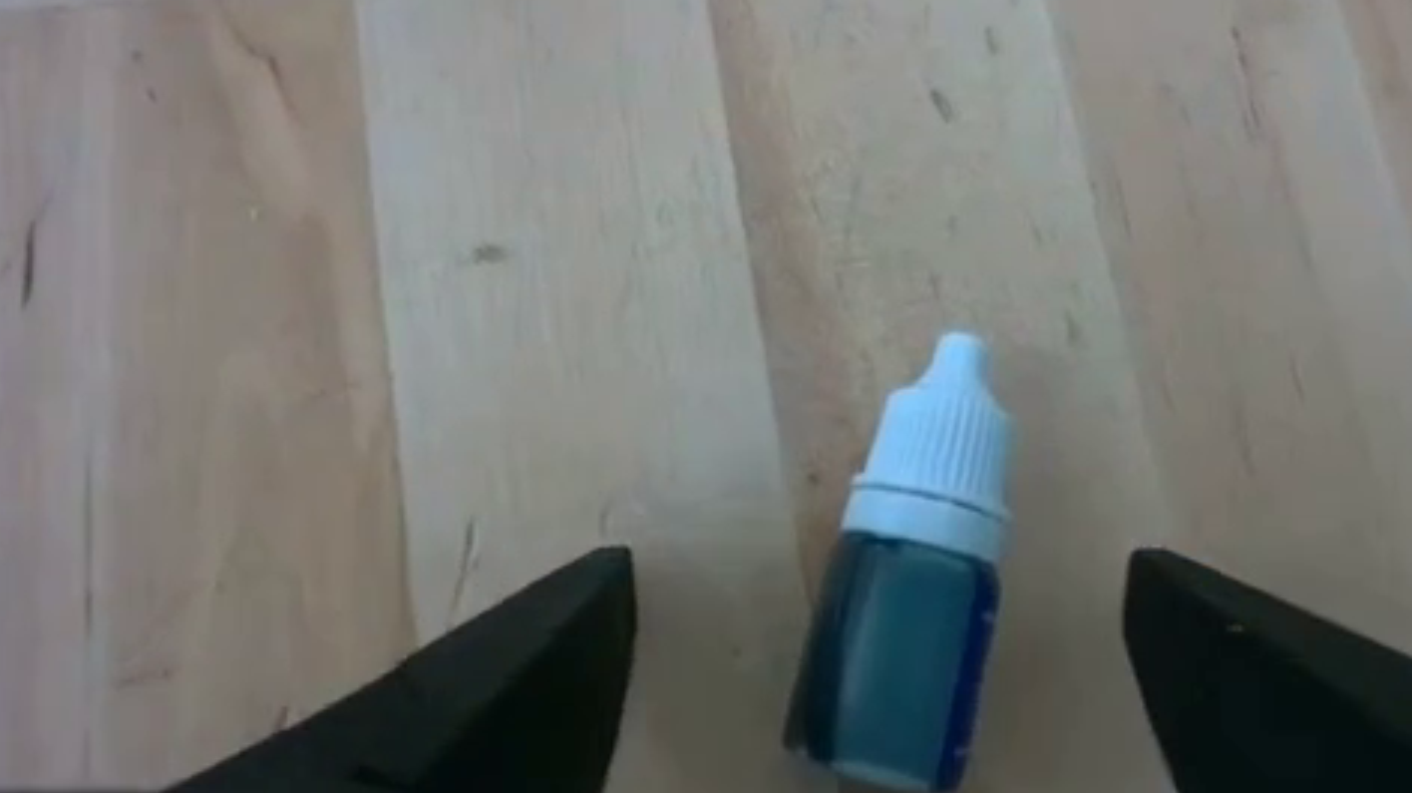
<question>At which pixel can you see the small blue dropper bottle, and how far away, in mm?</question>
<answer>(x=904, y=617), 94 mm</answer>
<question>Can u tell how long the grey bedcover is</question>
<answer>I don't see a grey bedcover.</answer>
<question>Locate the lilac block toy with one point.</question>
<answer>There isn't a lilac block toy in this view.</answer>
